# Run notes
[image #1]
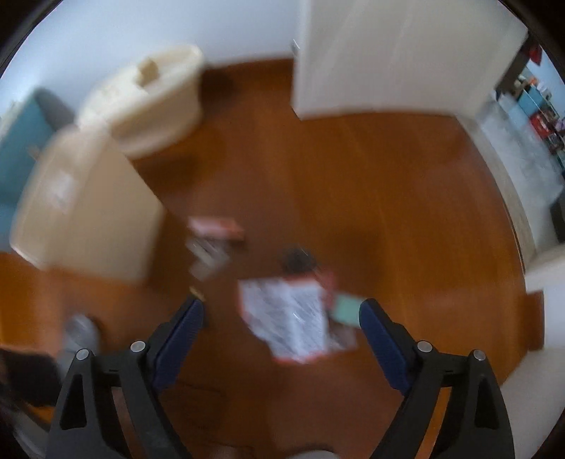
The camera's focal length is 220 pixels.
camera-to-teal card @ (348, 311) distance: 37.5 cm
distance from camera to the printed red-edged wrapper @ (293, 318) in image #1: 35.3 cm
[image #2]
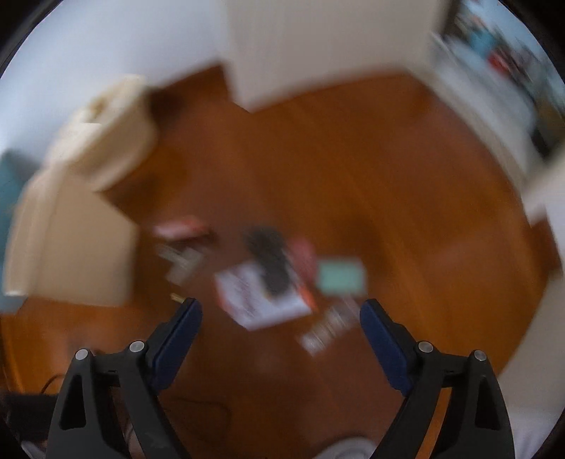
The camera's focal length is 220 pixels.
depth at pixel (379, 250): 37.3 cm
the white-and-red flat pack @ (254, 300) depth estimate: 35.5 cm
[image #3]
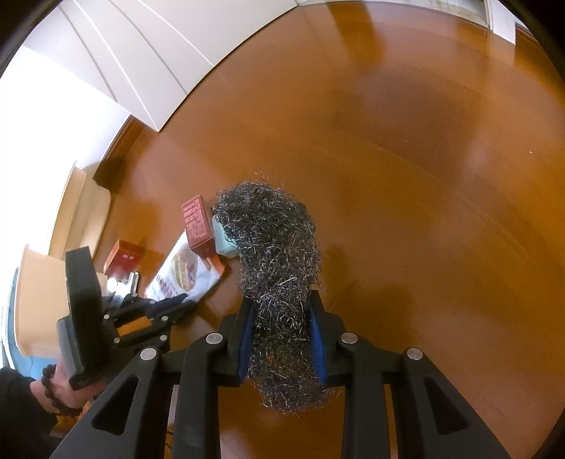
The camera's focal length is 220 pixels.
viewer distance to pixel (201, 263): 23.0 cm
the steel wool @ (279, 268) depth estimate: 11.1 cm
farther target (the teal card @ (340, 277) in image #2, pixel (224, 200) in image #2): pixel (224, 200) in image #2
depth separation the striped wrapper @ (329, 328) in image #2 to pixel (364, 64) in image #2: 18.0 cm
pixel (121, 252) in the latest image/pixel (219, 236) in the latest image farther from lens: pixel (121, 252) in the latest image
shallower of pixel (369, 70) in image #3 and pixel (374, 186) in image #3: pixel (374, 186) in image #3
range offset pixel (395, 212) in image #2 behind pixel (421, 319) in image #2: 6.9 cm
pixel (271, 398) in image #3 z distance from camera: 10.0 cm
